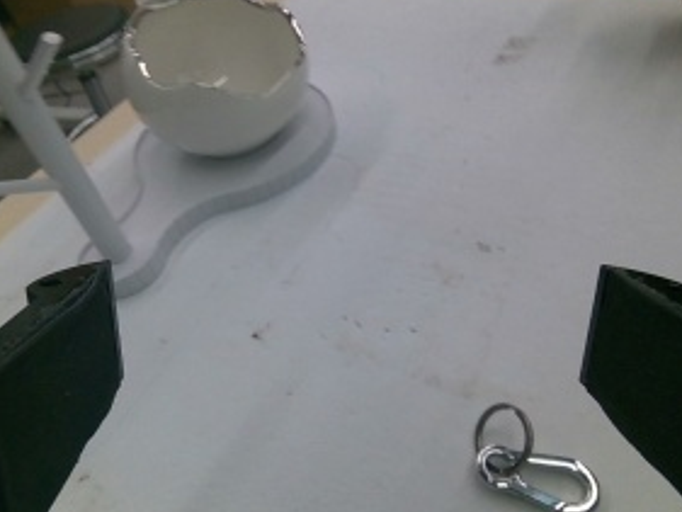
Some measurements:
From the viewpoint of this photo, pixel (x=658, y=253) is 308 millimetres away.
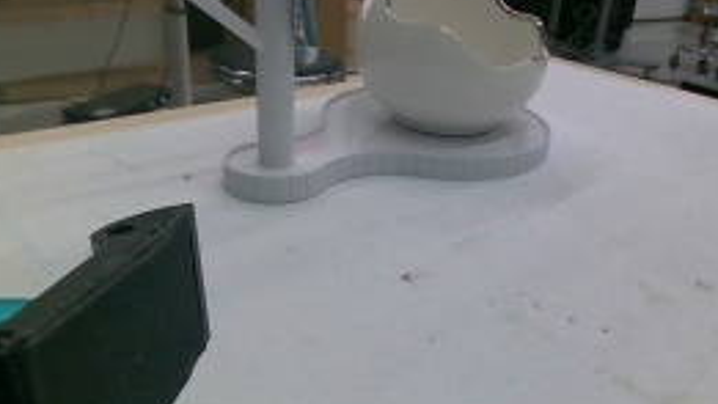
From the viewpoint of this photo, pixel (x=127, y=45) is 1947 millimetres away.
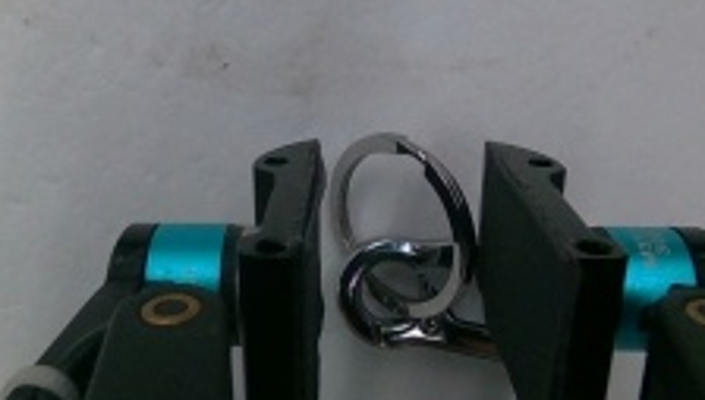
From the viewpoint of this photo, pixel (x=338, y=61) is 120 millimetres away.
